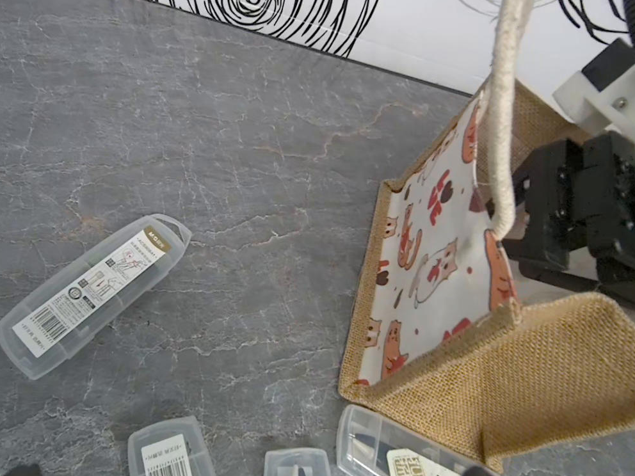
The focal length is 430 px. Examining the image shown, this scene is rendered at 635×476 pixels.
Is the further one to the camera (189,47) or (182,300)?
(189,47)

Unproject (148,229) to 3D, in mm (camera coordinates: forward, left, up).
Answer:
(299, 125, 6)

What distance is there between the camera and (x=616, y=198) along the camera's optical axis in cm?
24.5

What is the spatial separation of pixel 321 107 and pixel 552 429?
1.115 ft

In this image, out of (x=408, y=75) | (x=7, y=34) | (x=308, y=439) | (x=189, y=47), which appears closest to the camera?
(x=308, y=439)

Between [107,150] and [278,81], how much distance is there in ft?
0.692

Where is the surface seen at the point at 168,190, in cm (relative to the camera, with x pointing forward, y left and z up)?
(34.5, 12.7, 3.7)

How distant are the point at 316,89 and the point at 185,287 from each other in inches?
11.18

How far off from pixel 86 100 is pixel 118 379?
0.235 metres

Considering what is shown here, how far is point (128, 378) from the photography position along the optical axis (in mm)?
262

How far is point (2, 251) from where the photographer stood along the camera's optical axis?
0.265 meters

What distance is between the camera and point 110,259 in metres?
0.275

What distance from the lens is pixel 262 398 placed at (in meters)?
0.294

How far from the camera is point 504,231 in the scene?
9.01 inches

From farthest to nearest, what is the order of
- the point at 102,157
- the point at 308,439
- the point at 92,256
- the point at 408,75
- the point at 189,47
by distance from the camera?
1. the point at 408,75
2. the point at 189,47
3. the point at 102,157
4. the point at 308,439
5. the point at 92,256

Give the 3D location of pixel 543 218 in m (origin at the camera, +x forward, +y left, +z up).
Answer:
(0.260, -0.120, 0.010)

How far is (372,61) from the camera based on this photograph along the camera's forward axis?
60.4cm

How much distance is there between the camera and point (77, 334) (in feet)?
0.810

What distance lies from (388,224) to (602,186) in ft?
0.568

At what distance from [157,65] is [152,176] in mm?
135

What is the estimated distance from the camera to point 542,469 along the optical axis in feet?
1.181

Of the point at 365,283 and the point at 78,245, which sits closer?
the point at 78,245

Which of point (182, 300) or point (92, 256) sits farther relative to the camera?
point (182, 300)
